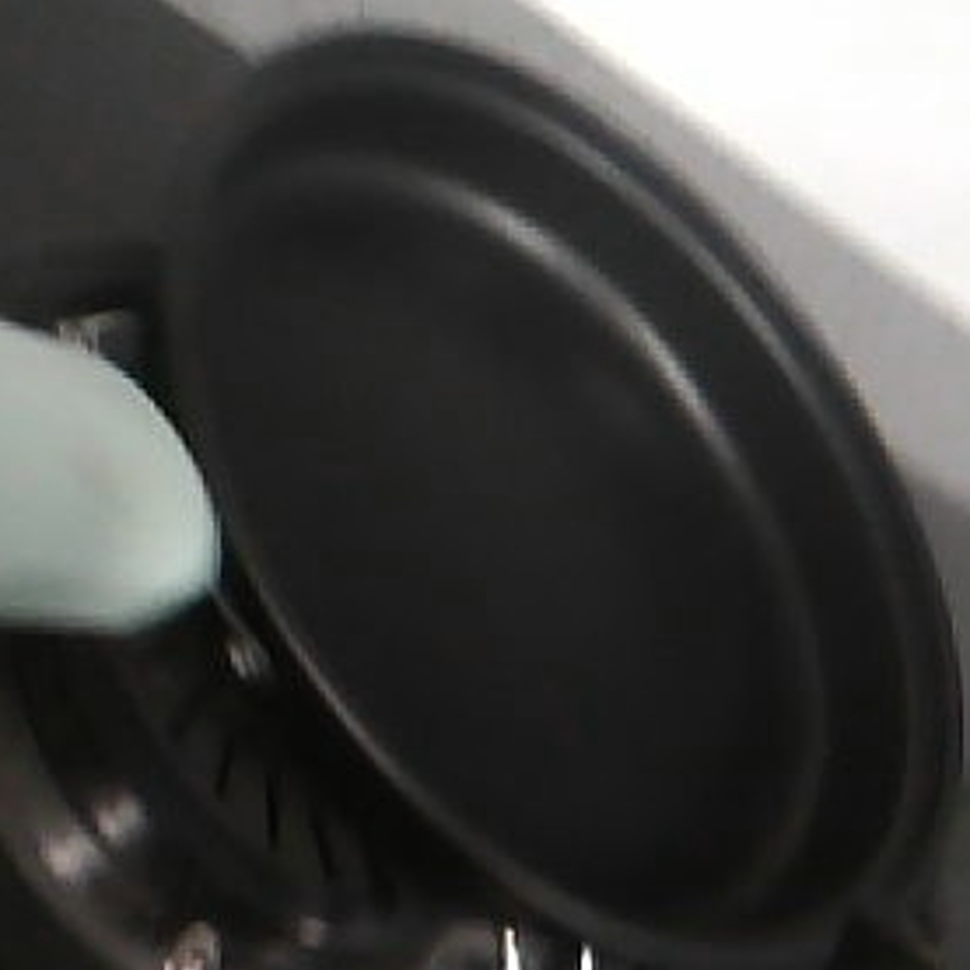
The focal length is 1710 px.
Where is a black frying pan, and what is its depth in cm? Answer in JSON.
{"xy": [565, 513], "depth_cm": 29.5}
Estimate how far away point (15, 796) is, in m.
0.263
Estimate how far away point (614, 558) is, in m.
0.297
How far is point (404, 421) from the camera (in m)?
0.278
